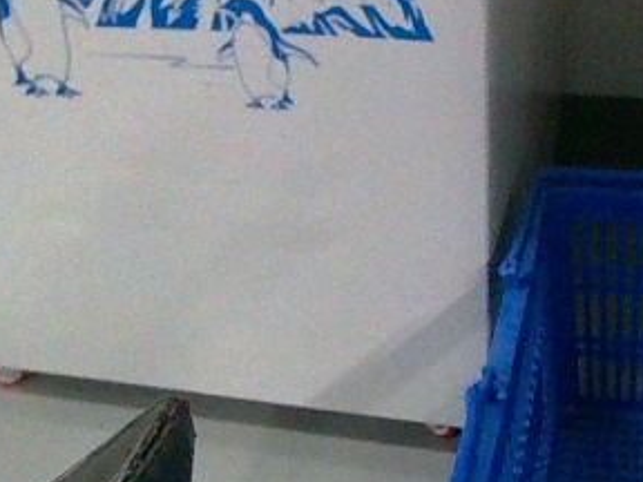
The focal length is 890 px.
Please estimate how far the spot at pixel (641, 476) lies from the spot at pixel (173, 436).
1: 316.7cm 2: 150.1cm 3: 668.2cm 4: 71.2cm
4
Is the spot at pixel (579, 440) nearer the camera than the spot at pixel (173, 436) is?
1: Yes 2: No
2
What's farther from the viewpoint: the spot at pixel (469, 342) or the spot at pixel (396, 10)?
1: the spot at pixel (396, 10) 2: the spot at pixel (469, 342)
2
